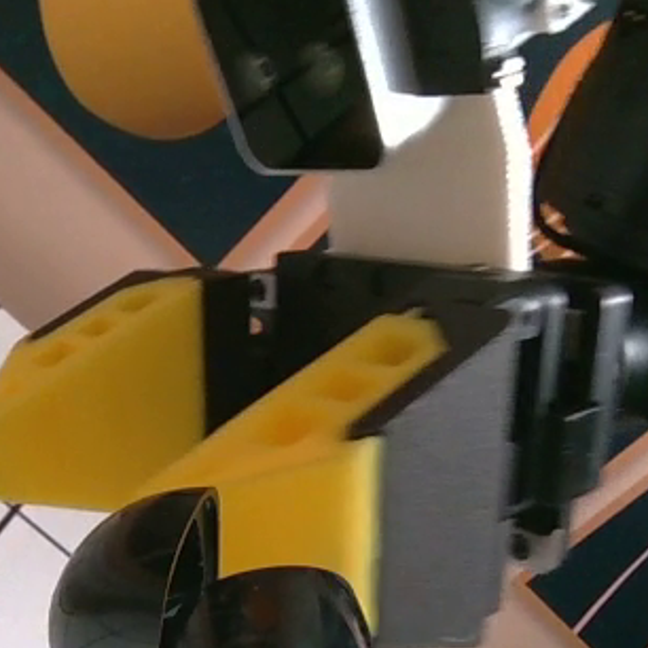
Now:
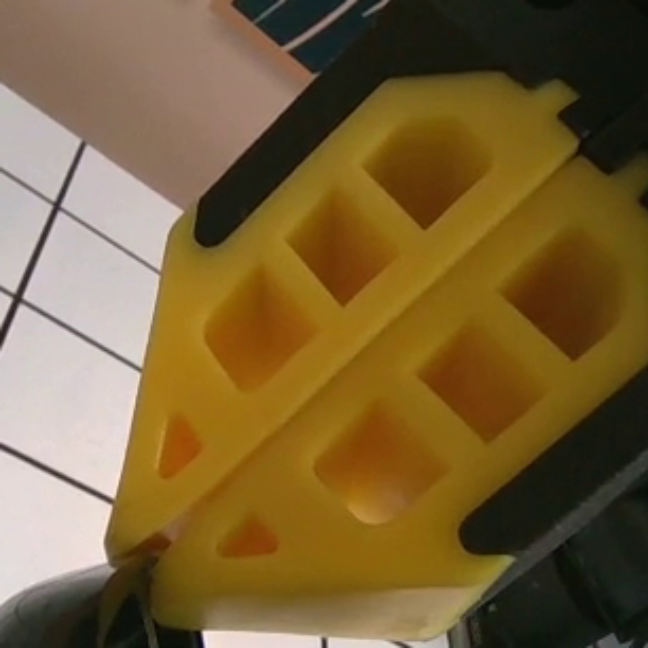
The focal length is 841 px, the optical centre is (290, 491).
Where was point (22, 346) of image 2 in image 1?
[8, 548]
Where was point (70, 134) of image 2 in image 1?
hidden
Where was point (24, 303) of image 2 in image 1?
[19, 515]
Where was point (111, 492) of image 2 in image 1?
out of view
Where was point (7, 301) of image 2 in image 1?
[5, 510]
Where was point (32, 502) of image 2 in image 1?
out of view
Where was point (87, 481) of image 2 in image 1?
out of view
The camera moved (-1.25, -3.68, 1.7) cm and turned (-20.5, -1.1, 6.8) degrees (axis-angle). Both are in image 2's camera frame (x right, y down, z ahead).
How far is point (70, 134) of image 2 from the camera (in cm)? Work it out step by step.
Match in image 1: hidden, so can't triangulate
Depth by eye: about 55.4 cm
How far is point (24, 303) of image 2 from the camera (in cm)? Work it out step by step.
Match in image 1: (19, 515)
Lens distortion: small
With the camera's turn undone = (19, 515) rotated by (20.5, 1.1, -6.8) degrees = (11, 239)
Parallax in y = 239 - 303 = -64 px
Pixels from centre = 239 - 491 = -252 px
Depth = (focal length * move down - pixels from centre * move ahead) / parallax = (841 * (-3.68) - (-252) * 1.7) / (-64) = (-3094.88 - (-428.4)) / (-64) = -2666.48 / (-64) = 41.7 cm
